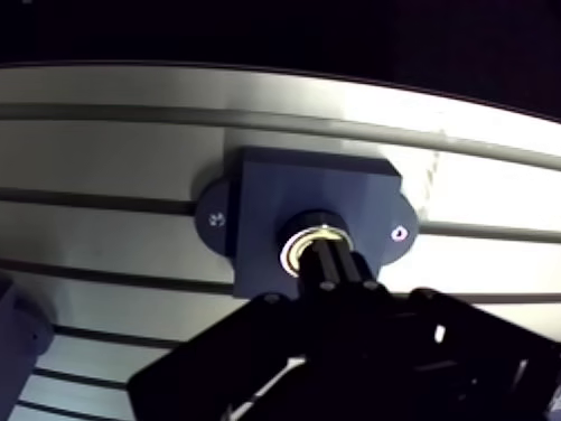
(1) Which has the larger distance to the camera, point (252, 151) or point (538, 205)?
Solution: Of point (252, 151) and point (538, 205), the more remote from the camera is point (538, 205).
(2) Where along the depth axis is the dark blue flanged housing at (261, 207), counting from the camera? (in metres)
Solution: From the lens, the dark blue flanged housing at (261, 207) is about 0.200 meters away.
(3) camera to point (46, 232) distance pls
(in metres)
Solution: The camera depth at point (46, 232) is 0.226 meters.
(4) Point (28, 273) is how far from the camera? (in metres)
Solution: Seen from the camera, point (28, 273) lies at a depth of 0.237 meters.
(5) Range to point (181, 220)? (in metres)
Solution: The z-distance from the camera to point (181, 220) is 0.227 meters.
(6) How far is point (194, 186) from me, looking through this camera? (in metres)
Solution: The distance between the camera and point (194, 186) comes out to 0.219 meters.
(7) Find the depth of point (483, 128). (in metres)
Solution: Measured from the camera, point (483, 128) is 0.213 meters away.
